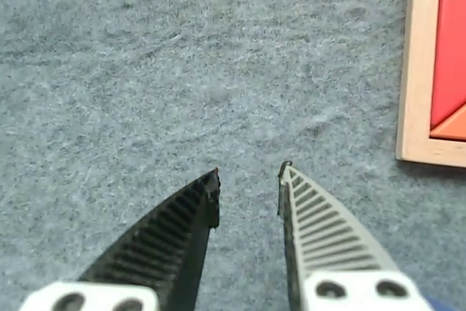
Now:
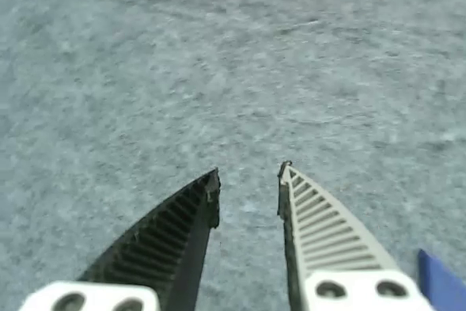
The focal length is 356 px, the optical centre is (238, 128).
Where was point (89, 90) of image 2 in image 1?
out of view
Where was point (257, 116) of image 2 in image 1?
[138, 146]
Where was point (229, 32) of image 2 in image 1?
[92, 69]
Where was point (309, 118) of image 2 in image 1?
[188, 134]
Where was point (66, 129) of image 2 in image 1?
out of view
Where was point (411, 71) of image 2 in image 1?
[273, 63]
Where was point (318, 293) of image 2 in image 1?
on the gripper
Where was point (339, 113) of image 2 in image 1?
[216, 122]
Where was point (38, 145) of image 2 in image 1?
out of view
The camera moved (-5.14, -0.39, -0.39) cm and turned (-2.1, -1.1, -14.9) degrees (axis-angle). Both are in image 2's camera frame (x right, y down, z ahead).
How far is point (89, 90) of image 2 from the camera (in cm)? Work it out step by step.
In image 1: out of view, so can't triangulate
Estimated depth: about 18.0 cm
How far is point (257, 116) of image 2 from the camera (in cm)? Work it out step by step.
In image 1: (138, 146)
Lens distortion: small
Corrected for the turn = (138, 146) rotated by (2.1, 1.1, 14.9) degrees = (146, 108)
Disparity in x = 146 - 257 = -111 px
Pixels from centre = 146 - 238 = -92 px
Depth = (focal length * move right - pixels from centre * move ahead) / disparity = (356 * (-5.14) - (-92) * (-0.39)) / (-111) = (-1829.84 - 35.88) / (-111) = -1865.72 / (-111) = 16.8 cm
